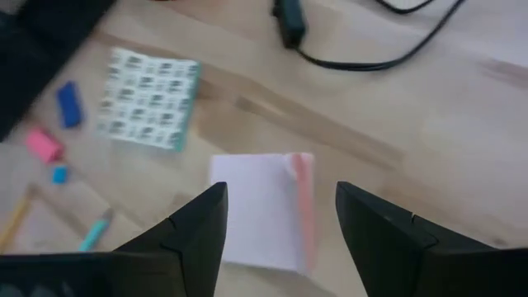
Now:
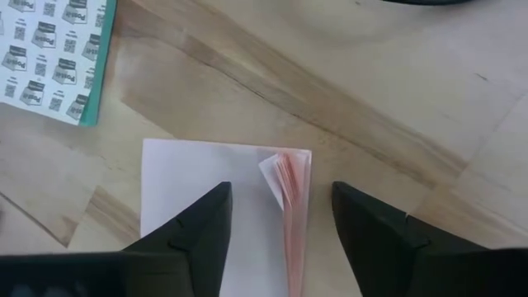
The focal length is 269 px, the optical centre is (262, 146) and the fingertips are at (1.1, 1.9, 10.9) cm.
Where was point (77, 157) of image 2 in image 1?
[169, 172]
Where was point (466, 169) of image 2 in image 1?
[405, 157]
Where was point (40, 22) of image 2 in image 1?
[153, 95]
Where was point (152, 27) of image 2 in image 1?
[217, 94]
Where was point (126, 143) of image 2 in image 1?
[200, 161]
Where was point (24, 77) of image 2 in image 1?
[141, 126]
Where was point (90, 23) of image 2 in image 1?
[183, 93]
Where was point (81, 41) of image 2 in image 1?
[176, 103]
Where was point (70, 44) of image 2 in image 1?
[170, 105]
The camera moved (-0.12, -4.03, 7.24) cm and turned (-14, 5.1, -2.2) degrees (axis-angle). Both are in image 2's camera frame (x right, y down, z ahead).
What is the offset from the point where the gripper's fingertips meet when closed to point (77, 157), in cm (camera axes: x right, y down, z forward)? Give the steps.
In image 1: (169, 172)
Lens distortion: small
With the camera's turn undone = (169, 172) rotated by (14, -5.1, 2.2) degrees = (141, 101)
Parallax in x = 141 - 77 = 64 px
Pixels from centre = 141 - 262 = -121 px
Depth = (focal length * move right - pixels from centre * move ahead) / parallax = (269 * (-0.12) - (-121) * 7.24) / 64 = (-32.28 - (-876.04)) / 64 = 843.76 / 64 = 13.2 cm
Right of the camera = (x - centre x) * depth / focal length = (77 - 262) * 13.2 / 269 = -9.1 cm
Down from the camera = (y - centre y) * depth / focal length = (157 - 146) * 13.2 / 269 = 0.5 cm
From the fingertips = (right, down, depth) - fingertips = (-9.1, 0.5, 13.2) - (1.1, 1.9, 10.9) = (-10.2, -1.4, 2.3) cm
Between the fingers? no
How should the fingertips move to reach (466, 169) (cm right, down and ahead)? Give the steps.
In image 1: (405, 157)
Lens distortion: small
With the camera's turn undone = (405, 157) rotated by (14, -5.1, 2.2) degrees = (378, 96)
Parallax in x = 378 - 466 = -88 px
Pixels from centre = 378 - 262 = 116 px
Depth = (focal length * move right - pixels from centre * move ahead) / parallax = (269 * (-0.12) - 116 * 7.24) / (-88) = (-32.28 - 839.84) / (-88) = -872.12 / (-88) = 9.9 cm
Right of the camera = (x - centre x) * depth / focal length = (466 - 262) * 9.9 / 269 = 7.5 cm
Down from the camera = (y - centre y) * depth / focal length = (169 - 146) * 9.9 / 269 = 0.8 cm
From the fingertips = (right, down, depth) - fingertips = (7.5, 0.8, 9.9) - (1.1, 1.9, 10.9) = (6.4, -1.1, -1.0) cm
Between the fingers? no
